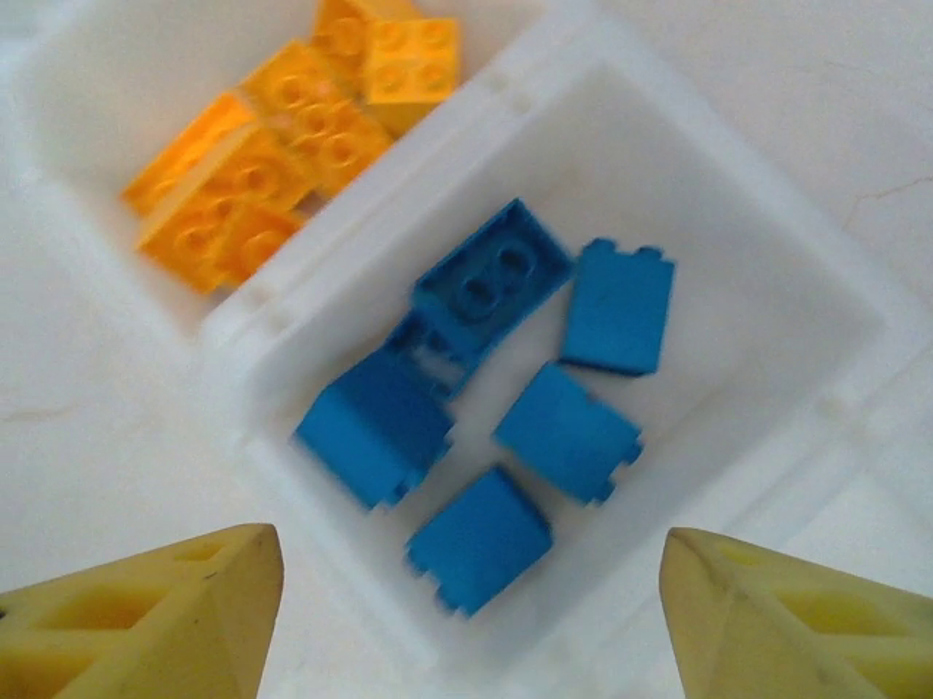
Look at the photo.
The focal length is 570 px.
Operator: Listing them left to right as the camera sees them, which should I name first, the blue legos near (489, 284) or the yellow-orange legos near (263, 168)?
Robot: The yellow-orange legos
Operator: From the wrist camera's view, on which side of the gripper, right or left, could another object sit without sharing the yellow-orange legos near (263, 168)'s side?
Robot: Right
